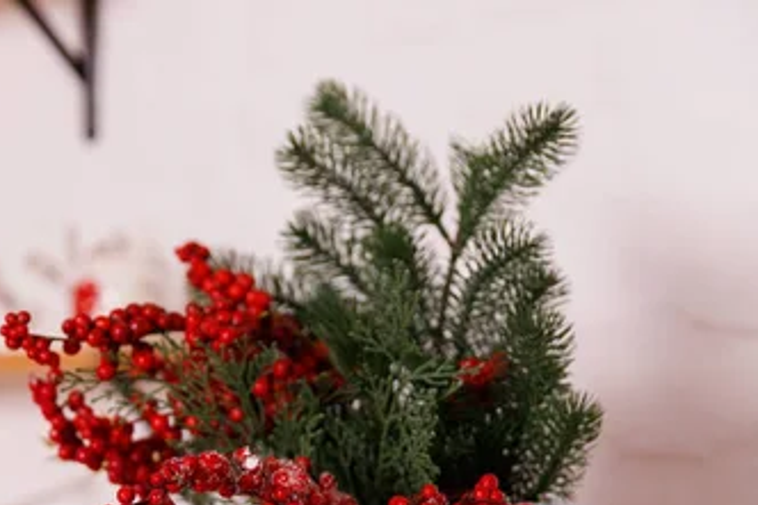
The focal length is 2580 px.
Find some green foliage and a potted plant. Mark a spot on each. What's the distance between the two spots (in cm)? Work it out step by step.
Green foliage: at (428, 307), depth ≈ 173.4 cm
Potted plant: at (359, 481), depth ≈ 167.4 cm
Offset across the image ≈ 12.6 cm
Depth offset = 173.4 - 167.4 = 6.0 cm
Straight-line distance = √(offset across the image² + depth offset²) = √(12.6² + 6.0²) = 14.0 cm
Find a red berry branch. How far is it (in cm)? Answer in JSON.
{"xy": [281, 499], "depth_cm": 151.7}
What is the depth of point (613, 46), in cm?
203.5
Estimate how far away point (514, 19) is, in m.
2.12
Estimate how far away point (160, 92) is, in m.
2.48
